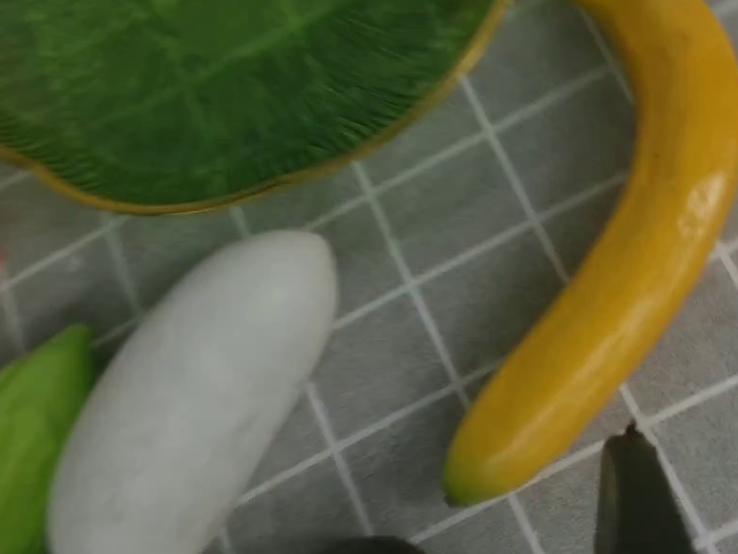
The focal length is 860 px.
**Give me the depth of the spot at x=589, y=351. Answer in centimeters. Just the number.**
25.4

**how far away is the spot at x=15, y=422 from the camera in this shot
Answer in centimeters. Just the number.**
30.2

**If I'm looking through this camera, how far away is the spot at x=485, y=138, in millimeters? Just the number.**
311

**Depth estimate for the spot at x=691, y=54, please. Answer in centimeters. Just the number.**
26.1

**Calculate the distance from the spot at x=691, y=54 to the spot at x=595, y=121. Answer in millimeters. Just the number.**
45

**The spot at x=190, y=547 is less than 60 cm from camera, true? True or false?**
true

